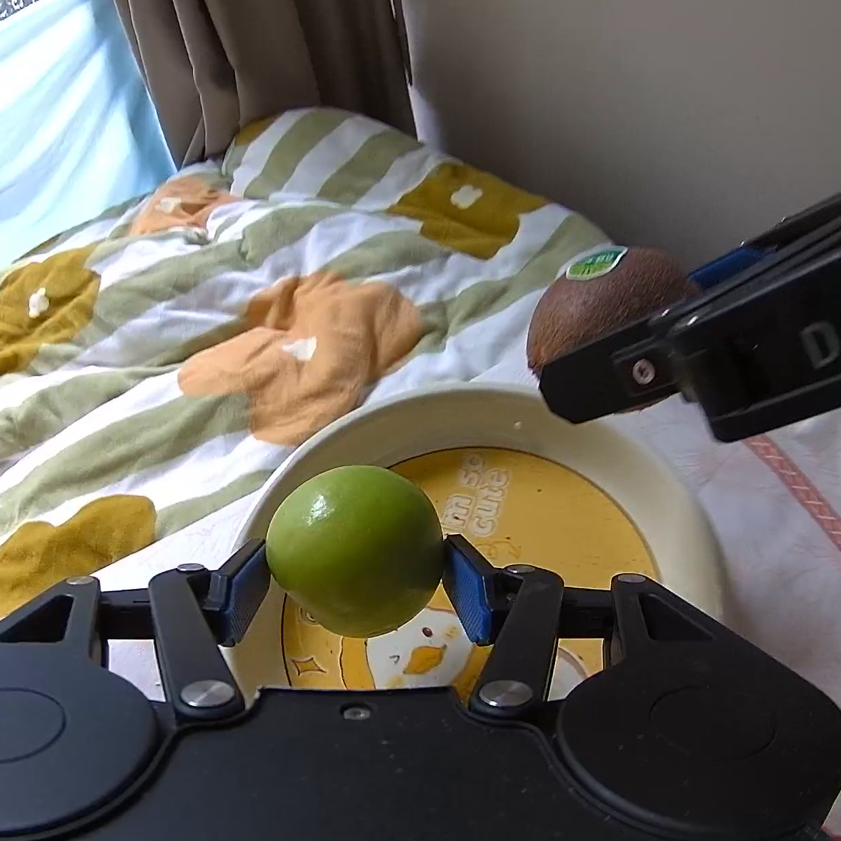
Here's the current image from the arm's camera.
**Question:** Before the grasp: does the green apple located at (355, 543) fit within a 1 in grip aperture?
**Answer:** nope

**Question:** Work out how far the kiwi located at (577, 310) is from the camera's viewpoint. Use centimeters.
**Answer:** Its depth is about 12.4 cm.

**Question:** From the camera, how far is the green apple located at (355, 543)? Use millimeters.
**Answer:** It's roughly 123 mm from the lens.

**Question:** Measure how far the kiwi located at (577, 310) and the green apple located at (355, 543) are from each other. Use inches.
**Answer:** Just about 3.3 in.

